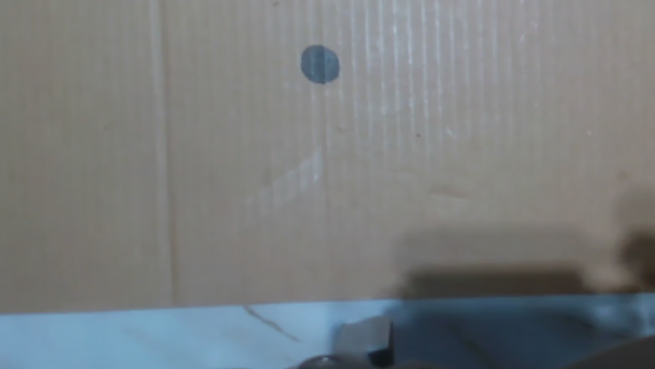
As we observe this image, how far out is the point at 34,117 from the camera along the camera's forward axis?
0.436m

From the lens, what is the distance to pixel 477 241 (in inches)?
16.41

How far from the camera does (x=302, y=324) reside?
0.431 m

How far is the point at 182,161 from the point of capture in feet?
1.413

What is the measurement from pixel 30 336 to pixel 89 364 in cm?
3.6

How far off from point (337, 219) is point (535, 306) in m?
0.121

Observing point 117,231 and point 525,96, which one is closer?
point 525,96

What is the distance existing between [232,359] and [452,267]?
13.4 centimetres

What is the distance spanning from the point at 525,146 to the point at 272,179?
14.3 centimetres

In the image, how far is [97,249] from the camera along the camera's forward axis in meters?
0.439

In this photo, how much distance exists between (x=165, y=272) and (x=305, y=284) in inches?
3.09

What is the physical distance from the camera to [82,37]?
43.0 cm

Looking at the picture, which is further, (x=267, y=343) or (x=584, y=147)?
(x=267, y=343)

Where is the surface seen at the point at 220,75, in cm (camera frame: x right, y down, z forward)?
(-5.9, -6.0, 42.5)

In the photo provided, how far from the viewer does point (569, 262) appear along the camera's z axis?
16.22 inches

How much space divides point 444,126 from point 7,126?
0.794 ft

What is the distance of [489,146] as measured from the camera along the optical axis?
1.354 feet

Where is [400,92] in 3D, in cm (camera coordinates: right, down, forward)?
(4.1, -5.1, 41.6)

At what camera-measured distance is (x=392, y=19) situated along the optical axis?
1.356 feet

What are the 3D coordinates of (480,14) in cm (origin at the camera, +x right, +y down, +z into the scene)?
(8.5, -9.4, 40.8)
